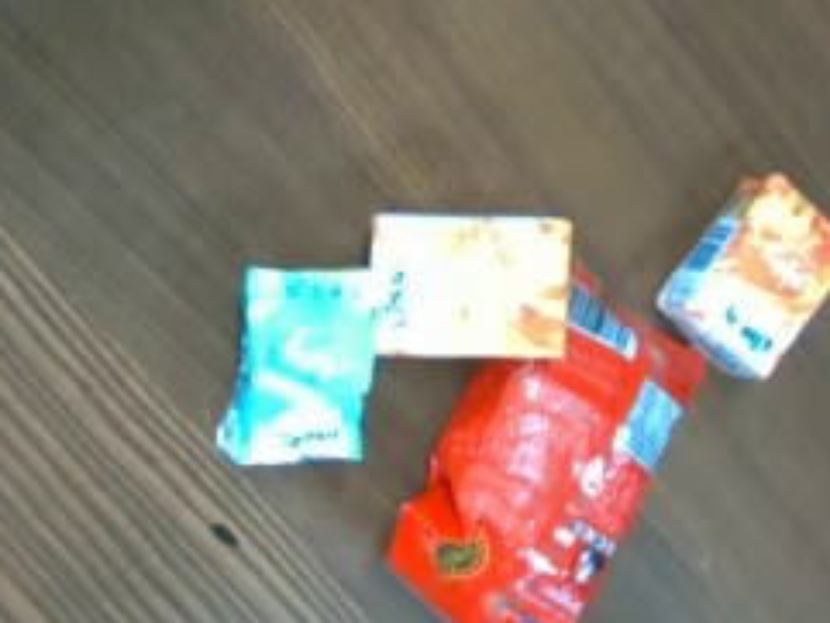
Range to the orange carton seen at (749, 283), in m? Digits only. 0.466
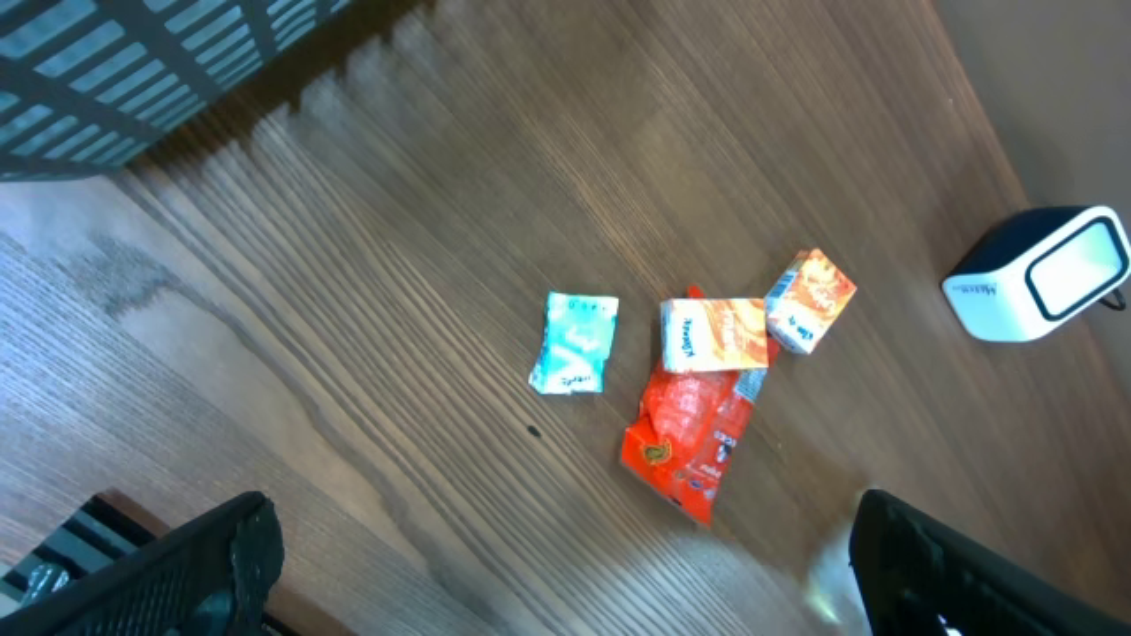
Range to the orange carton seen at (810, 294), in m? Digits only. 0.467
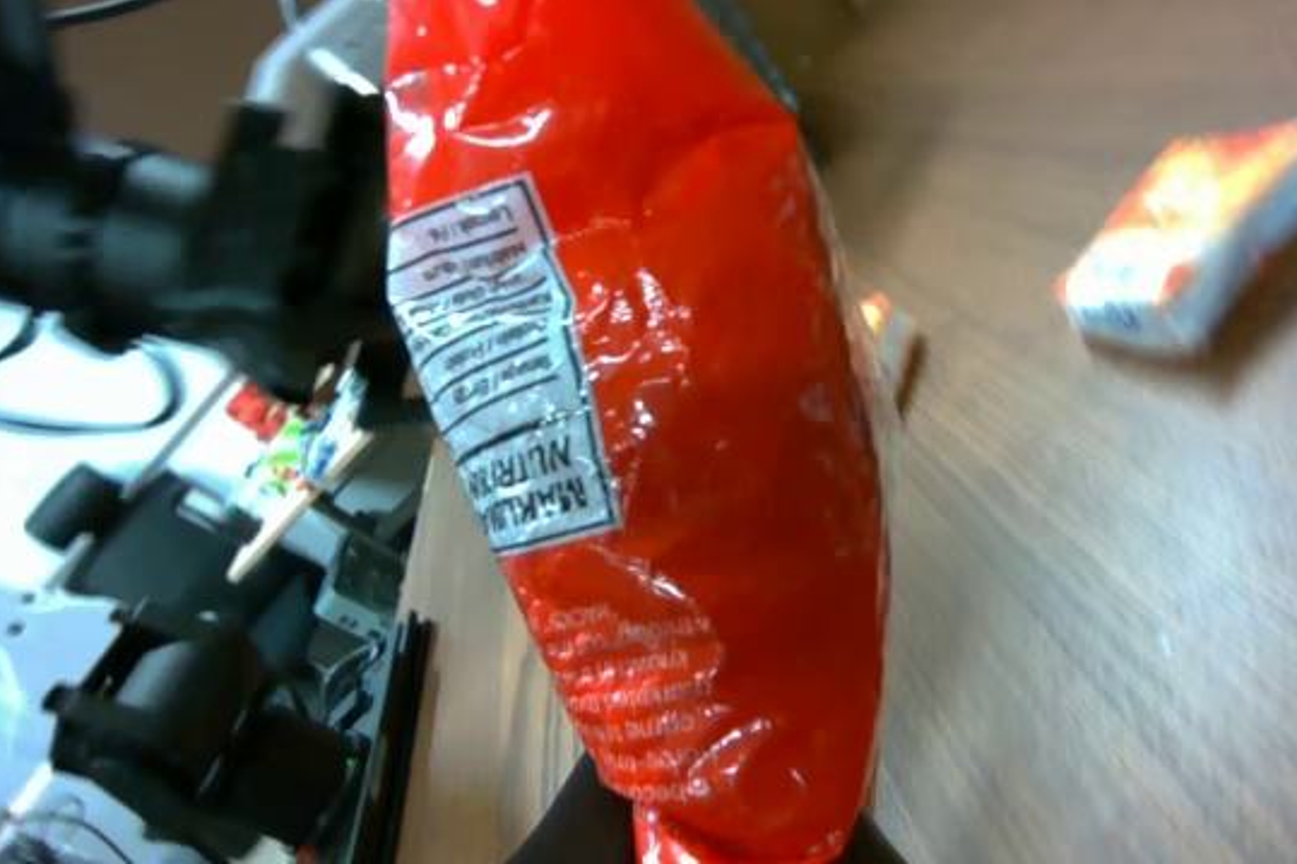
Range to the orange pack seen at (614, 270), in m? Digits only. 0.060
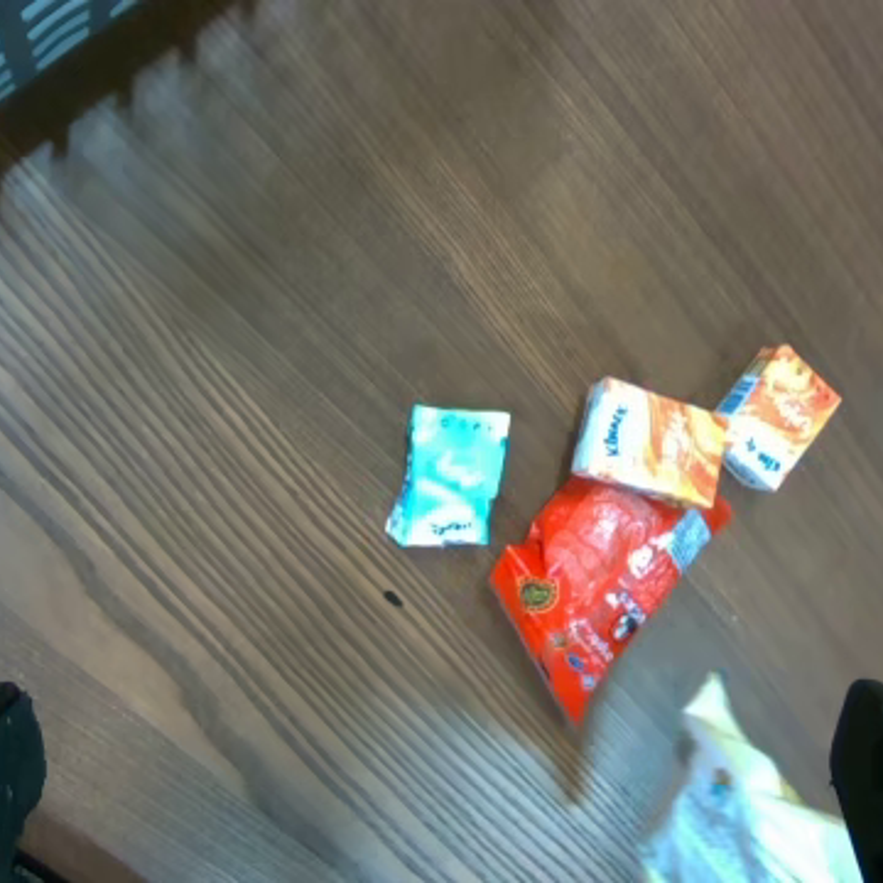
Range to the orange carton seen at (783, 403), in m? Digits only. 0.467
